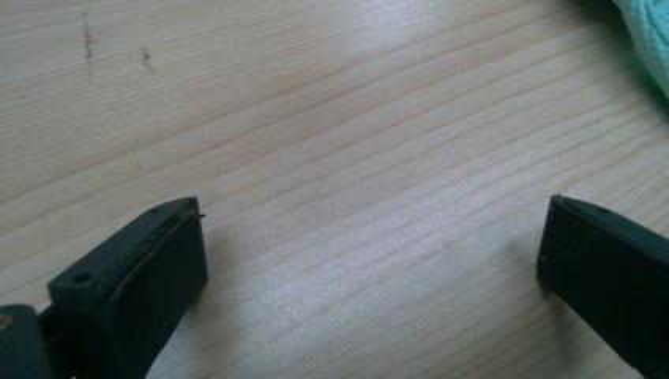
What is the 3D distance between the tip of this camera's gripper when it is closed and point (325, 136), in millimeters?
29

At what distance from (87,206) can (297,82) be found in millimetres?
81

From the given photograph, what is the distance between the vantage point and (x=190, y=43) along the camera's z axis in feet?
0.450

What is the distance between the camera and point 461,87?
12.5 centimetres

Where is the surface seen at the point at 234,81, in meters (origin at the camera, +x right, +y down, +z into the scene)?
(-0.038, -0.041, 0.128)

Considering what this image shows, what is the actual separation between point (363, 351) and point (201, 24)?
138mm

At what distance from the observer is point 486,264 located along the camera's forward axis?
0.316ft

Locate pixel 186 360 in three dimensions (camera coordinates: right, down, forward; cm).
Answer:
(-3.8, 4.4, 8.7)

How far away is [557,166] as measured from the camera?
0.110m

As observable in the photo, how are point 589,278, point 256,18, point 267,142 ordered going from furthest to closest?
point 256,18, point 267,142, point 589,278

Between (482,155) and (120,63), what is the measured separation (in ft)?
0.456

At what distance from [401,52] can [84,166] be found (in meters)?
0.120

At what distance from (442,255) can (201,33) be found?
126 millimetres

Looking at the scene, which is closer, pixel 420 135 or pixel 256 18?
pixel 420 135

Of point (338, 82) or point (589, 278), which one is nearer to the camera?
point (589, 278)

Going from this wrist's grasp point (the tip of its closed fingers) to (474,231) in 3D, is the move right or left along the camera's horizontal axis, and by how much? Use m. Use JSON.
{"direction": "right", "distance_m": 0.032}

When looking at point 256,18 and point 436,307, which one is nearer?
point 436,307

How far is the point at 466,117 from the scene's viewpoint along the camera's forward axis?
0.391 ft

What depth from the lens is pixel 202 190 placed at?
10.9cm

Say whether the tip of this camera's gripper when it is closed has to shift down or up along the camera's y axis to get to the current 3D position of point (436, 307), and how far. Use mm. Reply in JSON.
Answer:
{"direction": "down", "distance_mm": 24}

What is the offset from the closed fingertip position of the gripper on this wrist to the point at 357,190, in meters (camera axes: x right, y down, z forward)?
(-0.003, -0.007, -0.006)

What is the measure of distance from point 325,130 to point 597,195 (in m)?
0.088

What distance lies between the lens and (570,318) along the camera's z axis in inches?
3.55

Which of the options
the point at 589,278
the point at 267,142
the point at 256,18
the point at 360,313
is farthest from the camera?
the point at 256,18

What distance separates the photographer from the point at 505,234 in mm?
100

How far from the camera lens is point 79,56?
135 mm

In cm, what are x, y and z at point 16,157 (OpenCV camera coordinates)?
(-10.8, -1.1, 11.5)
